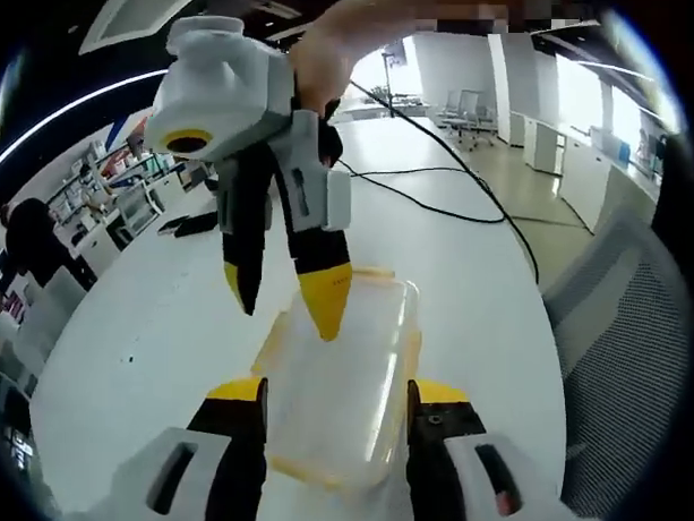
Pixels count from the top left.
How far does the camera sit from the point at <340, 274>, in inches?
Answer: 5.1 in
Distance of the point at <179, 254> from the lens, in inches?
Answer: 18.7 in
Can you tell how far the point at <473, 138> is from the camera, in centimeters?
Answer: 361.6 cm
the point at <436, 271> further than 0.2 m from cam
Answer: yes
